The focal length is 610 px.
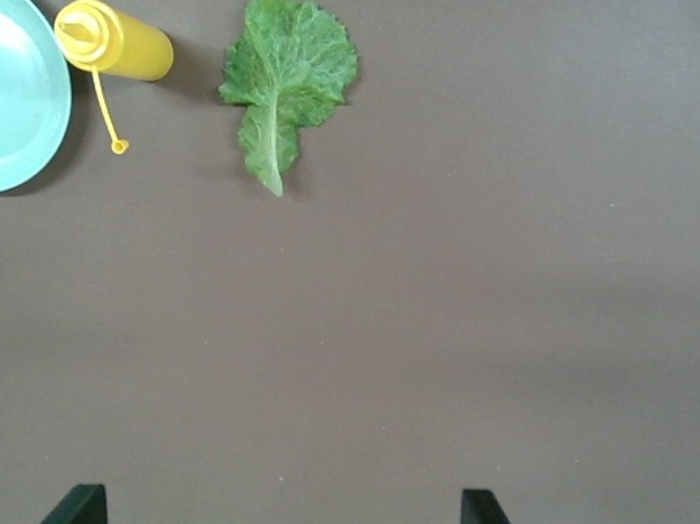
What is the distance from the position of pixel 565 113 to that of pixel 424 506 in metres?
0.444

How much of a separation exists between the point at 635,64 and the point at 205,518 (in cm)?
65.1

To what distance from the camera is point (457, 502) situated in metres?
0.676

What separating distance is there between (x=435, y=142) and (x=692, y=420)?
411 millimetres

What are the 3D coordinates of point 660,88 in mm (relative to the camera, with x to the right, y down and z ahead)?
(285, -160, 567)

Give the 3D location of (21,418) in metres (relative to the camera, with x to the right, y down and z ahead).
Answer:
(-0.365, 0.174, 0.648)

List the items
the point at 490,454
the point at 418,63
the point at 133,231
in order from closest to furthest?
1. the point at 418,63
2. the point at 133,231
3. the point at 490,454

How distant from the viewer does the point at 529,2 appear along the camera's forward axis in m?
0.548

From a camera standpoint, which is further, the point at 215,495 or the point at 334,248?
the point at 215,495

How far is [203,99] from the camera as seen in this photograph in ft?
1.858

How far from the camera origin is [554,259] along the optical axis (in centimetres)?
60.7

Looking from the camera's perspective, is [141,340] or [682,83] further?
[141,340]

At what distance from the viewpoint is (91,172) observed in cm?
58.2

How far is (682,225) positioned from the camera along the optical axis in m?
0.599

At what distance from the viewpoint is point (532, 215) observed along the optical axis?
0.596m

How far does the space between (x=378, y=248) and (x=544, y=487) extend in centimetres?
33.4

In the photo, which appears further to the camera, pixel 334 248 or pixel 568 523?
pixel 568 523

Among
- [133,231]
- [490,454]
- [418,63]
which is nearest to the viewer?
[418,63]

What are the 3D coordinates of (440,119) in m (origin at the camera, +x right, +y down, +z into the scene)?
(0.084, -0.133, 0.573)

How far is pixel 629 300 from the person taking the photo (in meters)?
0.618

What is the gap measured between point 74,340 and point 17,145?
20.5cm

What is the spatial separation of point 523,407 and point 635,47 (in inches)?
14.51

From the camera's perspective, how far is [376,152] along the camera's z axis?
58.0 centimetres
